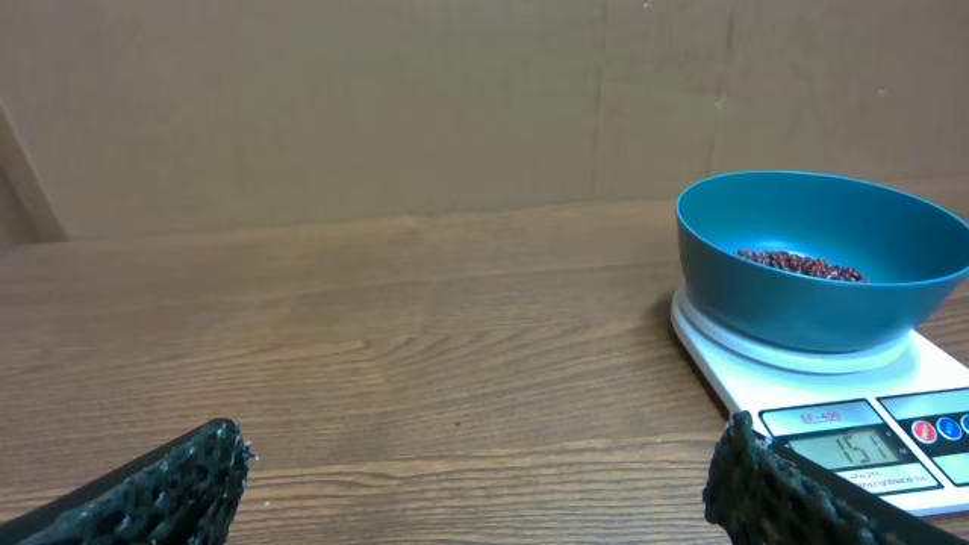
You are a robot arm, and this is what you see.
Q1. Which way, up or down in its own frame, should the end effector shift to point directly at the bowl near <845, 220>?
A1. down

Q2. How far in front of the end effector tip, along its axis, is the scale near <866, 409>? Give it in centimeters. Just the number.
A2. 14.8

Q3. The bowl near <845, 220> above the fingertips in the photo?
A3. yes

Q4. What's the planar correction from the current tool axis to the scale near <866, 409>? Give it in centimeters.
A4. 22.0 right / 12.2 down

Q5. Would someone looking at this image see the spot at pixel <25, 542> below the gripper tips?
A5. yes

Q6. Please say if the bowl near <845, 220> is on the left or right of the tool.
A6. right

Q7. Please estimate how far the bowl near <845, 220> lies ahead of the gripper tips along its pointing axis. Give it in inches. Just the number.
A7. 10.9

